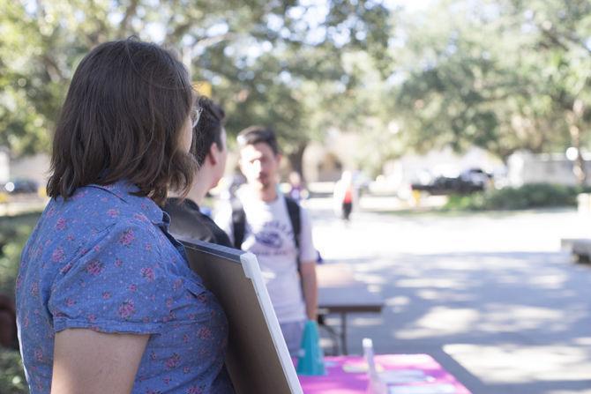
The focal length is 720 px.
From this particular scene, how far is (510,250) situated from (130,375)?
48.4ft

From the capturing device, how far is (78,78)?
1442 millimetres

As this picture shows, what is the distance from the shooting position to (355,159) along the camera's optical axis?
2655 inches

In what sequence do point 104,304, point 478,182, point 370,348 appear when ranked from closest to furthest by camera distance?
point 104,304
point 370,348
point 478,182

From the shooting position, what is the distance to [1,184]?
56.4m

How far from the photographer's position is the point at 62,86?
44.9 ft

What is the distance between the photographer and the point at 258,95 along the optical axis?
1247 inches

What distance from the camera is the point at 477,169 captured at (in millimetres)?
51344

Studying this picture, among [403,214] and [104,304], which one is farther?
[403,214]

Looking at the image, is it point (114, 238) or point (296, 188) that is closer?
point (114, 238)

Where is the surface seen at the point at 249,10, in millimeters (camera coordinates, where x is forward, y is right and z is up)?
(15805, -1024, 4134)

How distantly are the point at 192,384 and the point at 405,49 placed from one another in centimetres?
3503

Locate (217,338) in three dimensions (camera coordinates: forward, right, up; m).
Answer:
(1.48, -0.16, -0.29)

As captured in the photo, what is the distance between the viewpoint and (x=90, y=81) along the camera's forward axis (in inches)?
56.0

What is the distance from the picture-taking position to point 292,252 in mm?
4145

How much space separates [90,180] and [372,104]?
1600 inches

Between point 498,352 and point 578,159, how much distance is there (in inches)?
1186

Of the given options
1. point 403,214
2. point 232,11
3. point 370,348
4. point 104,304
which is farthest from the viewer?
point 403,214

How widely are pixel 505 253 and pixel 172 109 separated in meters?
14.1

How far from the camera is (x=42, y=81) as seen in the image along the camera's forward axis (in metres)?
20.7

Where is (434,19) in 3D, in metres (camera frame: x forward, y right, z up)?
(35.38, 6.87, 8.77)

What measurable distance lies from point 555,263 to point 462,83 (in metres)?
22.1

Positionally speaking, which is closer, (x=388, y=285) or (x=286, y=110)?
(x=388, y=285)
